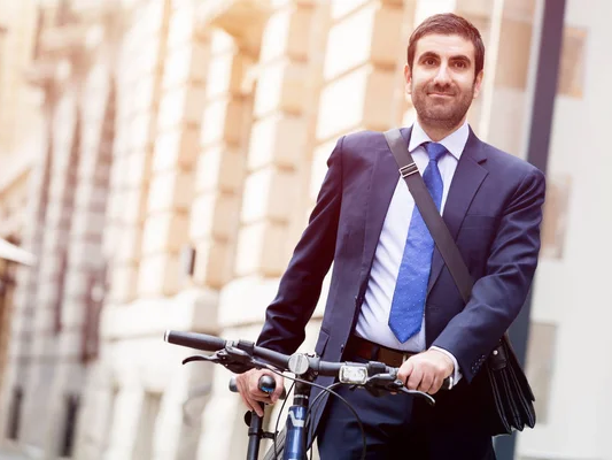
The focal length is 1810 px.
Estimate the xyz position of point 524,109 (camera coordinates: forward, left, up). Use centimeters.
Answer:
(912, -110, 61)

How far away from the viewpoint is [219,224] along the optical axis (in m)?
16.1

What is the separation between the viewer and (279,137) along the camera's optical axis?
522 inches

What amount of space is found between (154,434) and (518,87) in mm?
9385

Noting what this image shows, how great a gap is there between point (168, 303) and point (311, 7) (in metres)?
4.65

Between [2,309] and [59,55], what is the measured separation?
12115 millimetres

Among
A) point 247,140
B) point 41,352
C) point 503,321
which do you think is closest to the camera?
point 503,321

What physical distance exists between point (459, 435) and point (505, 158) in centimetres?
77

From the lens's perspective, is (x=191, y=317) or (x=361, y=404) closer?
(x=361, y=404)

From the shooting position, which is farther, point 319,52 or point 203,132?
point 203,132

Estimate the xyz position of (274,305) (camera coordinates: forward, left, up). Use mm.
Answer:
(4905, 84, -204)

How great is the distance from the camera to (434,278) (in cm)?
451

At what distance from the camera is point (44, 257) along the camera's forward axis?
31638mm

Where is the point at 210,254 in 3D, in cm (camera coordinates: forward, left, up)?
(1590, 84, -22)

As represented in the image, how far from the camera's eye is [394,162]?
15.7ft

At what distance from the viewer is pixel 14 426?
1309 inches

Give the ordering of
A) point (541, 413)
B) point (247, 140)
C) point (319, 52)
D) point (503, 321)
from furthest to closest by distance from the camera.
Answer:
point (247, 140)
point (319, 52)
point (541, 413)
point (503, 321)

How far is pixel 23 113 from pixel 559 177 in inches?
1447

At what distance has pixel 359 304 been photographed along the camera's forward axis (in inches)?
182

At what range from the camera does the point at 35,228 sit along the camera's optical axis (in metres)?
33.5

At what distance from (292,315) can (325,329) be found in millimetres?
239

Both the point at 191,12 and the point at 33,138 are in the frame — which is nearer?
the point at 191,12

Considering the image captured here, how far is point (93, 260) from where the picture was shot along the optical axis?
27122 mm
